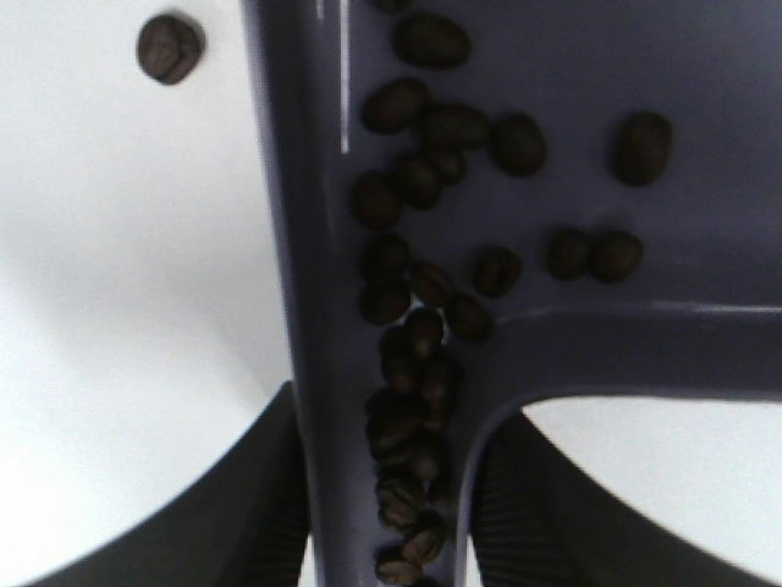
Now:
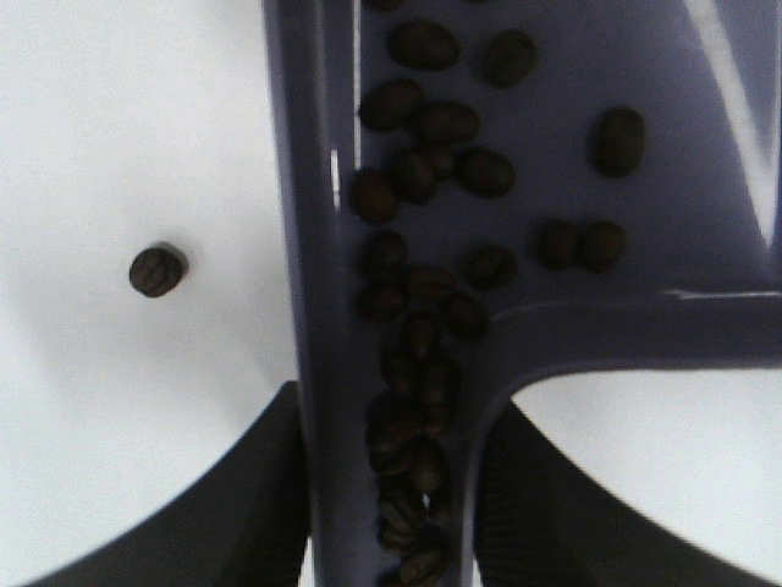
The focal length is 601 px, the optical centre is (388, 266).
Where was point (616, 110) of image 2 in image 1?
moved
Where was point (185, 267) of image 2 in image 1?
[201, 41]
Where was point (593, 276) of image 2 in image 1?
moved
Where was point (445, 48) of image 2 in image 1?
moved
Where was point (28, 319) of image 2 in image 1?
[36, 141]
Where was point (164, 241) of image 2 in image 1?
[173, 8]
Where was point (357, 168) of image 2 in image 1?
moved
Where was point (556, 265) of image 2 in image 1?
moved
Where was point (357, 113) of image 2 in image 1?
moved
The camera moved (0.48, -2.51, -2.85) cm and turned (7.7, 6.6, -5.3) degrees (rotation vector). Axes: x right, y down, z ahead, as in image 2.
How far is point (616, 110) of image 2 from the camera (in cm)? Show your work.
Same point in image 1: it moved, so can't triangulate
Depth ≈ 10.8 cm
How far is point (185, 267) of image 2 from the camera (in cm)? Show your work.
Same point in image 1: (201, 41)
Lens distortion: small
Without the rotation = (201, 41) rotated by (-7.7, -6.6, 5.3) degrees = (150, 103)
Disparity in y = 103 − 267 = -164 px
Pixels from centre = 103 − 266 = -163 px
Depth = (focal length × move down − pixels from centre × move ahead) ÷ disparity = (601 × (-2.51) − (-163) × (-2.85)) ÷ (-164) = (-1508.51 − 464.55) ÷ (-164) = -1973.06 ÷ (-164) = 12.0 cm
